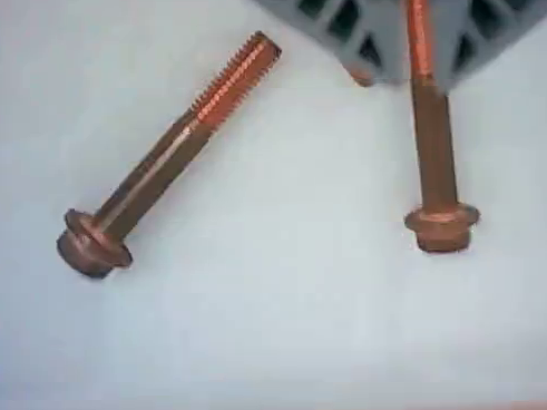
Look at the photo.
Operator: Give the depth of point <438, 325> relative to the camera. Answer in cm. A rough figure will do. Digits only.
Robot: 26
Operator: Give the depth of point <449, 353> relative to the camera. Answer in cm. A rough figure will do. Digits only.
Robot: 26
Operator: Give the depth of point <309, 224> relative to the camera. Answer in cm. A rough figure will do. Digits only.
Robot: 27
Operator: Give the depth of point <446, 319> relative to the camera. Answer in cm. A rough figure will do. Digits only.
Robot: 26
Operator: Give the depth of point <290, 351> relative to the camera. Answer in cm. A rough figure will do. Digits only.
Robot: 26
